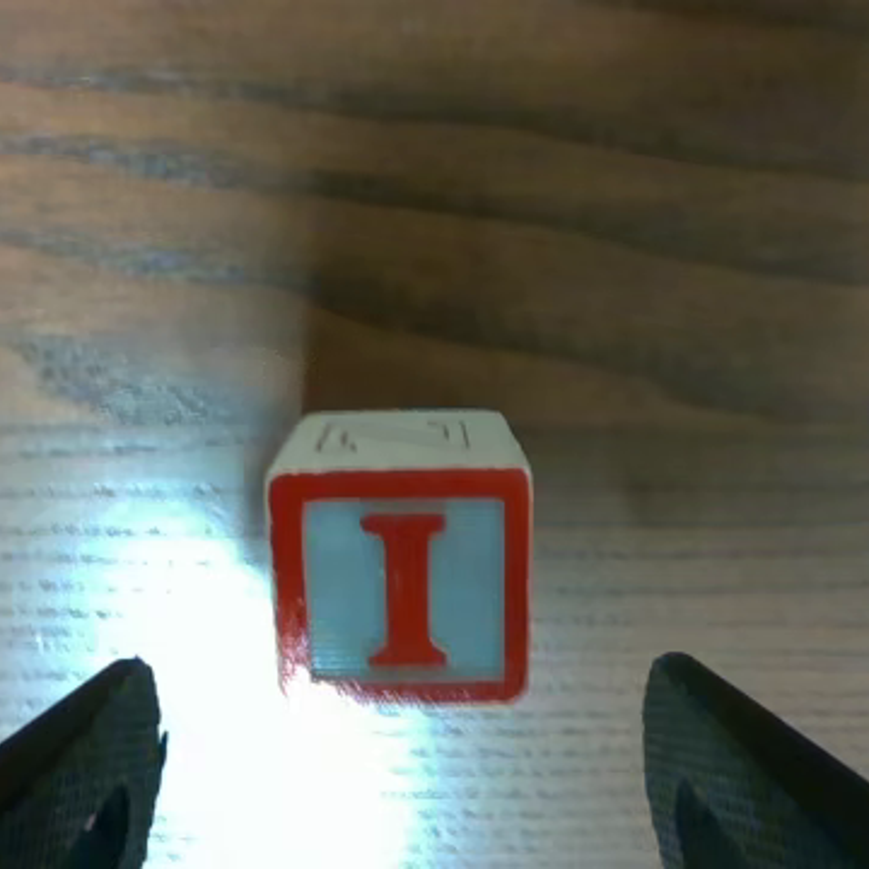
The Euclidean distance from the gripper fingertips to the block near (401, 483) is 3 centimeters.
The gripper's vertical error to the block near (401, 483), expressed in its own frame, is 3 centimeters up.
